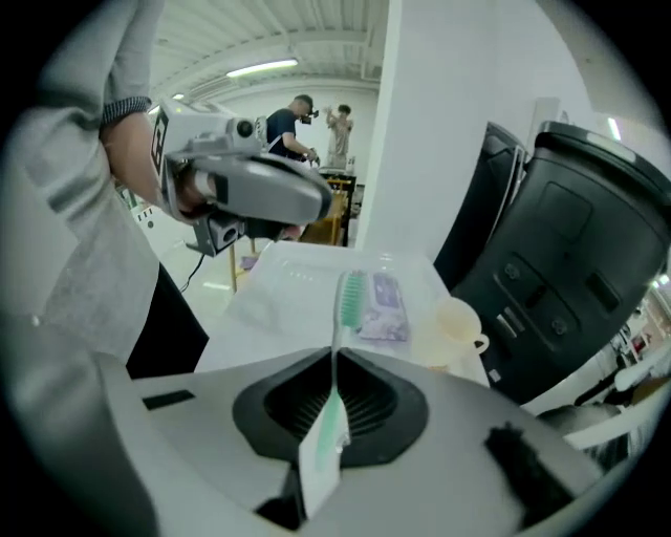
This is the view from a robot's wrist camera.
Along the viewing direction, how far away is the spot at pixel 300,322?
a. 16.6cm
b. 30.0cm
b
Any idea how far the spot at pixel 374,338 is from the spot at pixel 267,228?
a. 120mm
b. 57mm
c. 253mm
c
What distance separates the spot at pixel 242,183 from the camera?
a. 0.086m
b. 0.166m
a
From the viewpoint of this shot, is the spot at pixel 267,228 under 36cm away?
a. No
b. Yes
b
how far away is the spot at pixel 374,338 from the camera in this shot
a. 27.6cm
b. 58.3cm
a
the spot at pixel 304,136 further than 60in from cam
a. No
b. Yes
b
